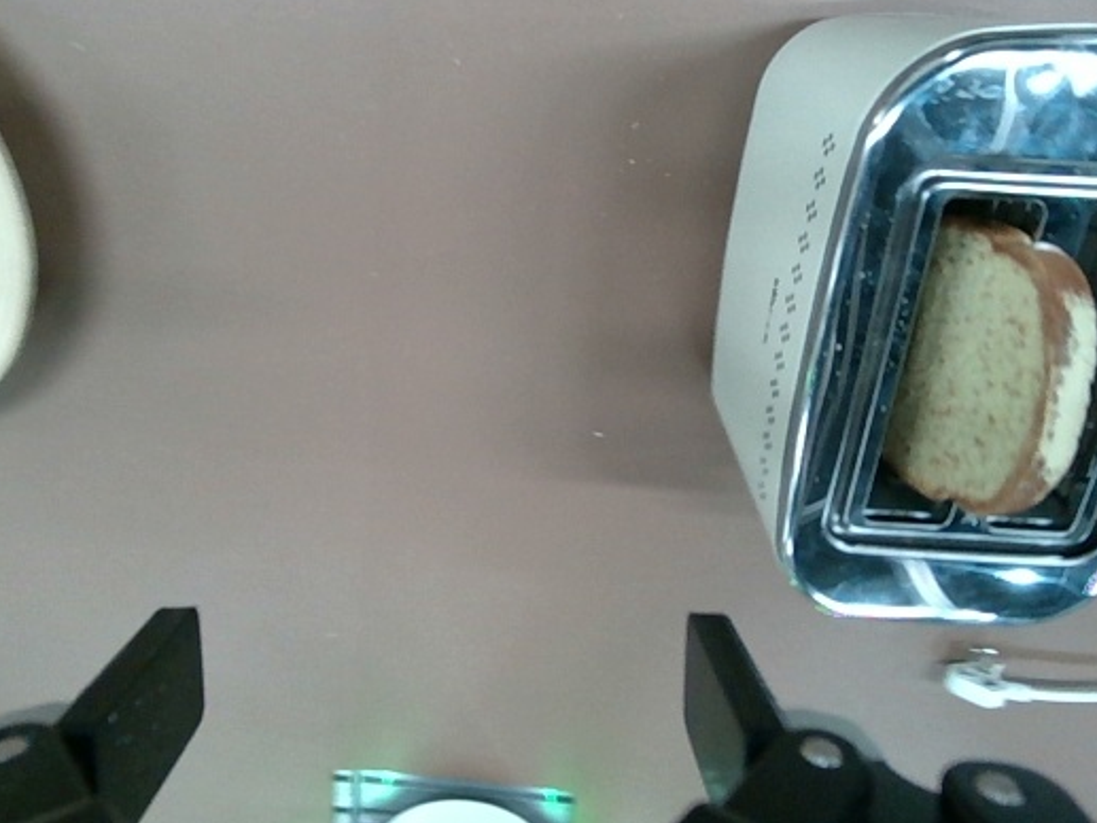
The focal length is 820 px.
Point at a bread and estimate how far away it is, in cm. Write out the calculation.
Pixel: (994, 393)
Edges: (965, 507), (1031, 241)
Span in pixels = √((1031 - 965)² + (507 - 241)²) = 274 px
True span ≈ 10.2 cm
Distance from the camera = focal length · true span / span in pixels = 820 · 10.2 / 274 = 30.5 cm
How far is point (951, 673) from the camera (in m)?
0.590
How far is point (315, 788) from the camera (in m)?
0.668
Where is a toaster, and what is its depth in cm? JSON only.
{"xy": [894, 121], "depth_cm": 28.2}
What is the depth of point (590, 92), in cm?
45.2
